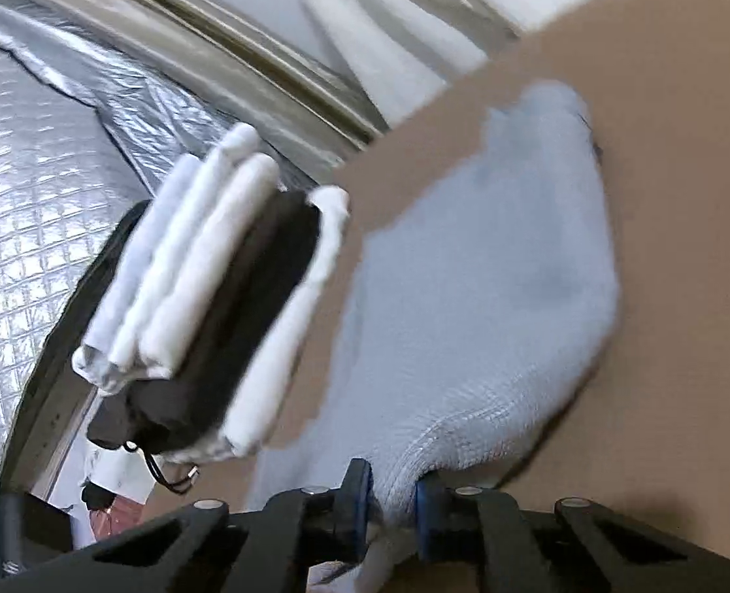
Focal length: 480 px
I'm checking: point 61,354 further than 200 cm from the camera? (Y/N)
N
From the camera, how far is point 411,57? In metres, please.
around 0.908 m
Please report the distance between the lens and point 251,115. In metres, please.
around 1.220 m
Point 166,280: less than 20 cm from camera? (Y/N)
N
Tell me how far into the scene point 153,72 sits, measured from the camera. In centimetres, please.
around 112.9 cm
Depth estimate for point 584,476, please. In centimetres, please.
around 16.8 cm
